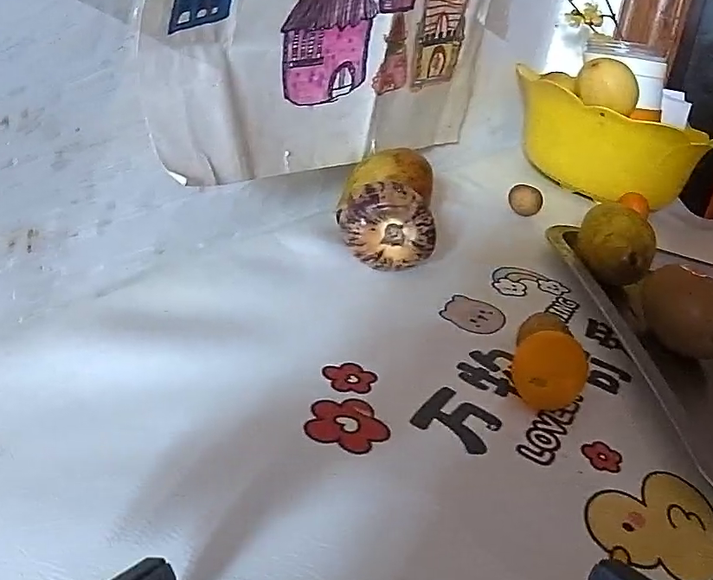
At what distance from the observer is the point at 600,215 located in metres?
0.400

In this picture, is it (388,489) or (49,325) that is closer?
(388,489)

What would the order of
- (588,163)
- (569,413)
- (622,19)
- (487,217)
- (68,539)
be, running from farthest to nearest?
(622,19)
(588,163)
(487,217)
(569,413)
(68,539)

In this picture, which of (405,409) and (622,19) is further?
(622,19)

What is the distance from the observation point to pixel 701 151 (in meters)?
0.533

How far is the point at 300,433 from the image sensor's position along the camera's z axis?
0.726 feet

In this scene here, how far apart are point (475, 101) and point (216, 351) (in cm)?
41.8

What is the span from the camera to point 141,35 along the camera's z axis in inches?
9.72

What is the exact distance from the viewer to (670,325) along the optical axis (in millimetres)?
325

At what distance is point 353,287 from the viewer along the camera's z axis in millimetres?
331

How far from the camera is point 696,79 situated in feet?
2.665

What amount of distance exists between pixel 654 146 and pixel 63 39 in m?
0.480

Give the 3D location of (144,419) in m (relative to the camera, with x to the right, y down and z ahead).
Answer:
(-0.074, 0.043, 0.211)

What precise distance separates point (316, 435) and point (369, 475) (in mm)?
25

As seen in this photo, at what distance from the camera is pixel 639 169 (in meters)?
0.541

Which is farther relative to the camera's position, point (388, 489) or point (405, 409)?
point (405, 409)

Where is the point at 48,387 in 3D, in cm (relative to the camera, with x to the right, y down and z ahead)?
(-11.3, 3.2, 21.4)

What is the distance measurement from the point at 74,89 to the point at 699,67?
869 mm

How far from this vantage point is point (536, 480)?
0.222 meters

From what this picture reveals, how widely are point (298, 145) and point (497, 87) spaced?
33.1 cm

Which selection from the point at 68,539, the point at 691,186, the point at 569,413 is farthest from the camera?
the point at 691,186

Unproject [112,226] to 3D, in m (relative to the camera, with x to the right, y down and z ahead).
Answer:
(-0.110, -0.032, 0.277)

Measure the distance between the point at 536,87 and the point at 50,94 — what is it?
1.522 ft
